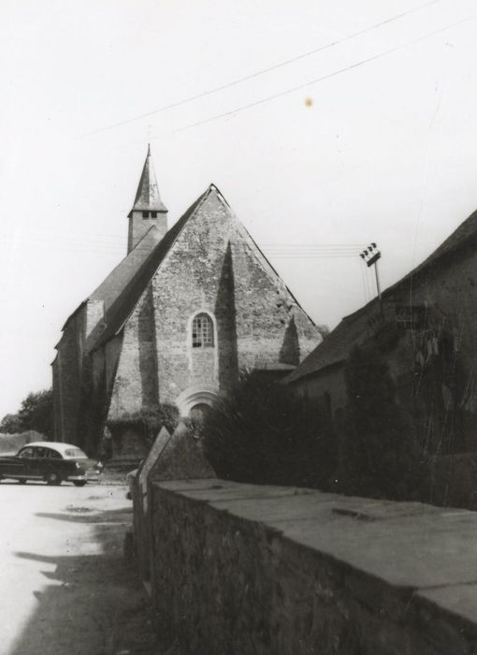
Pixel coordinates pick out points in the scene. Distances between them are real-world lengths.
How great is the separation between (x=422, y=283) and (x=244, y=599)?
13812mm

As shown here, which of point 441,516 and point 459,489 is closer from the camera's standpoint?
point 441,516

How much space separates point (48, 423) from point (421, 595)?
68341 millimetres

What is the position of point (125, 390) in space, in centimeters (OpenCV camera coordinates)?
(-546, 306, 2873)

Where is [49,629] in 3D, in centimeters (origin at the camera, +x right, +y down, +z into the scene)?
(-172, 274, 538)

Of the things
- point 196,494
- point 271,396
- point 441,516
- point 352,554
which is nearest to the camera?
point 352,554

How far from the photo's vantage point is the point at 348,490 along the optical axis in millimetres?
7551

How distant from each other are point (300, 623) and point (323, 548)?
41 centimetres

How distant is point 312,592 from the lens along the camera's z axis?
2.26 m

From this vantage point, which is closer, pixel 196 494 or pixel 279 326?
pixel 196 494

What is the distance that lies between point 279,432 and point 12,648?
7.95 meters

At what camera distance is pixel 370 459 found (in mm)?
7367

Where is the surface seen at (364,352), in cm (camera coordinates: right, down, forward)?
(172, 34, 811)

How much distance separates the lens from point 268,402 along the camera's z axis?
12.7m

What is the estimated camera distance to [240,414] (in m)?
12.6

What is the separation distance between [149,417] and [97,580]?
68.4ft

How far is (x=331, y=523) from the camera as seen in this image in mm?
2877

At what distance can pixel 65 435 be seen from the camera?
4053 centimetres

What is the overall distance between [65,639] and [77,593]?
1.57 m

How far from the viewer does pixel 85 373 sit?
36.4 metres

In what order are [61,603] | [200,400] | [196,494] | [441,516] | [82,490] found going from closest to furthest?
[441,516] → [196,494] → [61,603] → [82,490] → [200,400]

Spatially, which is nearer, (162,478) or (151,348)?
(162,478)

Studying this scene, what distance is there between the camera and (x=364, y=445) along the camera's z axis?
754cm
